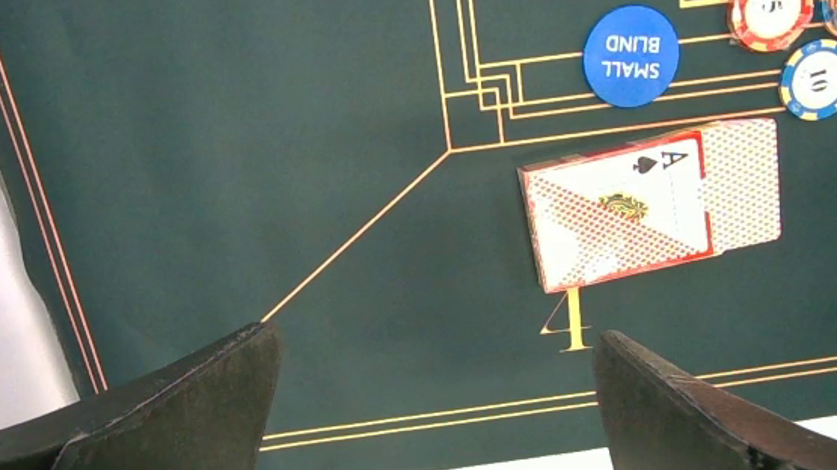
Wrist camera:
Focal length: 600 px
Fingertip proximity: the red-edged chip near (769,11) or the blue disc near (632,48)?
blue disc
